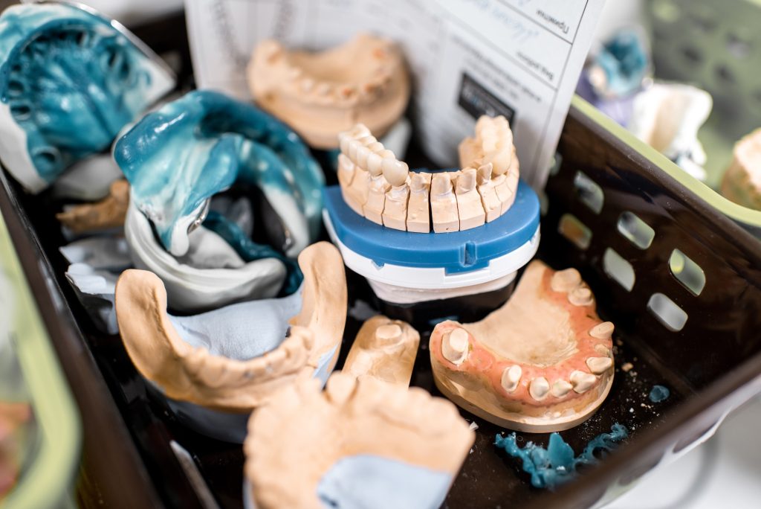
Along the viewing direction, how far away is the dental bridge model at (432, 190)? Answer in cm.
Looks like 32.2 cm.

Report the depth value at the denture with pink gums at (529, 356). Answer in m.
About 0.339 m.

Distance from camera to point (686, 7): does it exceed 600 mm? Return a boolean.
False

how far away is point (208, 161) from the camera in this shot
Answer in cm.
Approximately 35.0 cm.

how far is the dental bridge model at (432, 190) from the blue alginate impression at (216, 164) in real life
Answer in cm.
8.1 cm

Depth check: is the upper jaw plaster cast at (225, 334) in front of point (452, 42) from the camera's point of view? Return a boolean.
True

